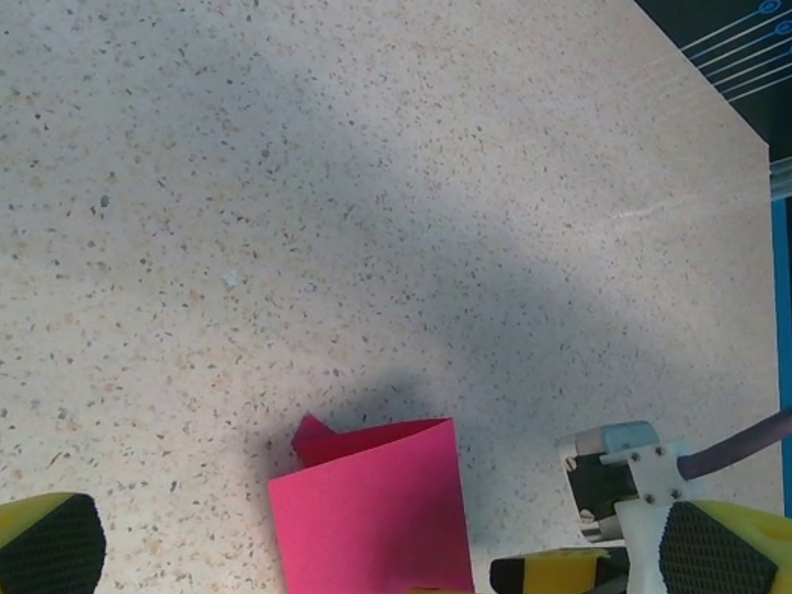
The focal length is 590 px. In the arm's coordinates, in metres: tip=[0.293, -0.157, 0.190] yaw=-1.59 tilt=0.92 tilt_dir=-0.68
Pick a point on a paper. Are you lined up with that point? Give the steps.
Paper: at (371, 528)
Where the gripper would land if lowered vertically: (97, 466)
Offset right in the image ~ 0.115 m
Offset up in the image ~ -0.029 m
Image right, in the arm's axes = (cos(yaw), sin(yaw)) = (cos(-1.59), sin(-1.59)) = (-0.019, -1.000)
Image up, in the arm's axes = (-sin(yaw), cos(yaw)) = (1.000, -0.019)
Move = offset right * image right + offset up * image up = 0.115 * (-0.019, -1.000) + (-0.029) * (1.000, -0.019) = (-0.031, -0.114) m
Target = tip + move = (0.293, -0.157) + (-0.031, -0.114) = (0.262, -0.271) m
Length of the move = sqrt((-0.031)**2 + (-0.114)**2) = 0.118 m
Lined up (within 0.02 m)? 0.118 >= 0.02, so no
